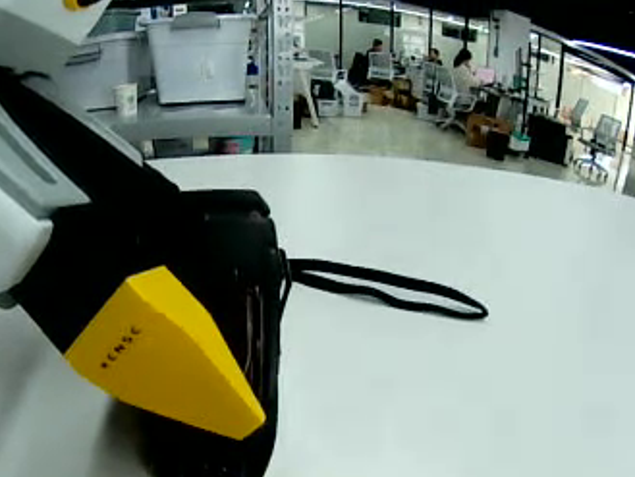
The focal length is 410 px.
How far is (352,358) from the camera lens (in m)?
0.19

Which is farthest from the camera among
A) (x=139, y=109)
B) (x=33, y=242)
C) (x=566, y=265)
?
(x=139, y=109)

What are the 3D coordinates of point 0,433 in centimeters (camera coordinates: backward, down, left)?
(-11.7, 7.9, 12.9)

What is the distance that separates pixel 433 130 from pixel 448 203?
15.392 ft

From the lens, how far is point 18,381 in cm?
14.4

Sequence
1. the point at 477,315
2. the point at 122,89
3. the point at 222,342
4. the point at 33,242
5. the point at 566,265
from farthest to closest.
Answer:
the point at 122,89 > the point at 566,265 > the point at 477,315 > the point at 222,342 > the point at 33,242

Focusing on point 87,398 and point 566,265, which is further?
point 566,265

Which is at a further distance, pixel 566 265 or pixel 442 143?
pixel 442 143

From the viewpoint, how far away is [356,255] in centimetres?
28.0

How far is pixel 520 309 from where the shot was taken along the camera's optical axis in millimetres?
242

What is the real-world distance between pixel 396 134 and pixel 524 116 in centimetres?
162.8

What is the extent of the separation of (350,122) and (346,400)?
4.61 metres

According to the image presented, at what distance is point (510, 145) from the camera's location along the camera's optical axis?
13.376 ft

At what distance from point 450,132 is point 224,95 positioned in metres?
4.23

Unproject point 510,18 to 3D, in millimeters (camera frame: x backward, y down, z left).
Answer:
(-4946, -3278, -3034)

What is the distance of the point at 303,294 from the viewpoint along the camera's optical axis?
23.4 centimetres

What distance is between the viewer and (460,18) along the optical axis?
5528 millimetres

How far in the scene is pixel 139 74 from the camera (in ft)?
3.58

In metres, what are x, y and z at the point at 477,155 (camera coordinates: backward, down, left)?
(-3.974, -0.884, -1.689)

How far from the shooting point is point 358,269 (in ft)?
0.79

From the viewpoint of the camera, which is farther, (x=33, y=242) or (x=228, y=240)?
(x=228, y=240)

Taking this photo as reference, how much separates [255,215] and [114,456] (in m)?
0.10

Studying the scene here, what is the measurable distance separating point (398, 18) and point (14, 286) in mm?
6741
